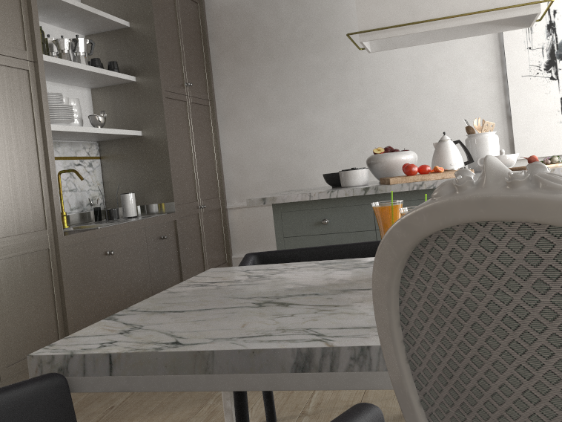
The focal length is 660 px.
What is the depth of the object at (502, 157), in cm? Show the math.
Edges: (478, 159), (517, 160)
Real span ≈ 20.2 cm
Span in the image = √((517 − 478)² + (160 − 159)²) = 39 px
Distance from the camera = focal length × real span ÷ span in the image = 660 × 20.2 ÷ 39 = 341.8 cm
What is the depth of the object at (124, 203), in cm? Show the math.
Edges: (93, 210), (136, 204)
Real span ≈ 28.2 cm
Span in the image = √((136 − 93)² + (210 − 204)²) = 43 px
Distance from the camera = focal length × real span ÷ span in the image = 660 × 28.2 ÷ 43 = 432.8 cm
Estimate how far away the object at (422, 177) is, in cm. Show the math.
Edges: (379, 182), (454, 173)
Real span ≈ 37.4 cm
Span in the image = √((454 − 379)² + (182 − 173)²) = 76 px
Distance from the camera = focal length × real span ÷ span in the image = 660 × 37.4 ÷ 76 = 324.8 cm
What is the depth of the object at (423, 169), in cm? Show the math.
Edges: (402, 169), (443, 169)
Real span ≈ 20.4 cm
Span in the image = 443 − 402 = 41 px
Distance from the camera = focal length × real span ÷ span in the image = 660 × 20.4 ÷ 41 = 328.4 cm
